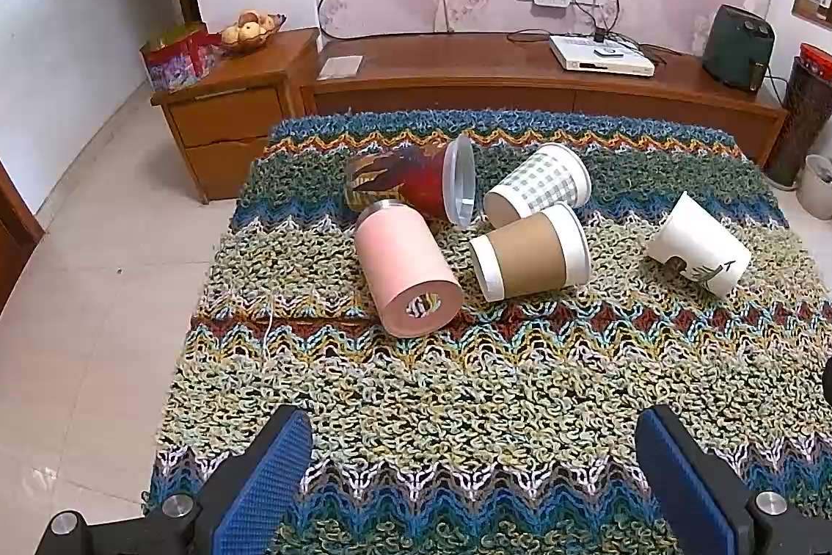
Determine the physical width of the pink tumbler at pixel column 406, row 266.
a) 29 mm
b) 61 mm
b
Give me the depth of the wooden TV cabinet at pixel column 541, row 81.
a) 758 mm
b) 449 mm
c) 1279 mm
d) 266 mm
c
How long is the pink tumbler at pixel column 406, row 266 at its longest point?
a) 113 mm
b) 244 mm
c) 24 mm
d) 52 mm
a
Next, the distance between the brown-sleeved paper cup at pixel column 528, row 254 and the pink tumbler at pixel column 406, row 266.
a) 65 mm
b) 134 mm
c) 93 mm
c
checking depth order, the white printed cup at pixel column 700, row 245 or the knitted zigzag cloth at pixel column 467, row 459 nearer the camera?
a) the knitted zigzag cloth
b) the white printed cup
a
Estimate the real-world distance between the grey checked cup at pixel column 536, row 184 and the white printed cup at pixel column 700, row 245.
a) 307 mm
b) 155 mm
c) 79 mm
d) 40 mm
b
